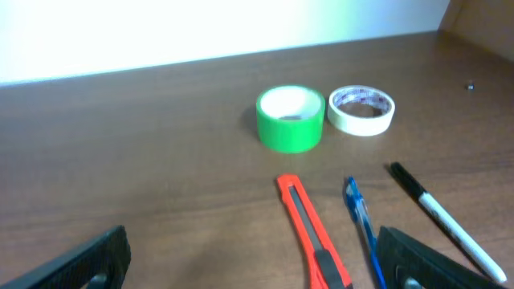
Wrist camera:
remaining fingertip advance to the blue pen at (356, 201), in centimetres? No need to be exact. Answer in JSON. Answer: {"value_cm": 15}
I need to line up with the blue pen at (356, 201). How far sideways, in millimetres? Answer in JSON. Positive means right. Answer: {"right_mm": 104}
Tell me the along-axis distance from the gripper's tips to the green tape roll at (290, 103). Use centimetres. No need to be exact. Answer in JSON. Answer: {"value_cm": 30}
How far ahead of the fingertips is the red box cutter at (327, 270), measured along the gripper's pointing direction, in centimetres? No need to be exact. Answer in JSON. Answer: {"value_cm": 8}
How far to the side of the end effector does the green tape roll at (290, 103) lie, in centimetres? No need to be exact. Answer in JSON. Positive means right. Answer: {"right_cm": 5}
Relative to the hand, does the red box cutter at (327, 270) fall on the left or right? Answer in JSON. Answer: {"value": "right"}
